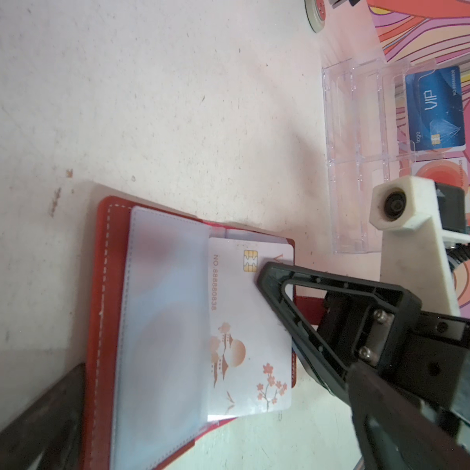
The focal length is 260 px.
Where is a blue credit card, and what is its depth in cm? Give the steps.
Pixel: (432, 89)
Opposite edges: (431, 71), (438, 148)
Span in the image = sqrt((438 - 431)**2 + (148 - 71)**2) = 77 px
Real span ~ 8.2 cm
Distance from the camera = focal length * real span / span in the image = 260 * 8.2 / 77 = 27.7 cm
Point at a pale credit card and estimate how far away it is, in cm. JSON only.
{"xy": [249, 341], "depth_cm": 14.4}
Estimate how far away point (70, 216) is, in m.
0.095
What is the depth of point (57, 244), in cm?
9.2
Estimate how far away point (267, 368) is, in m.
0.147
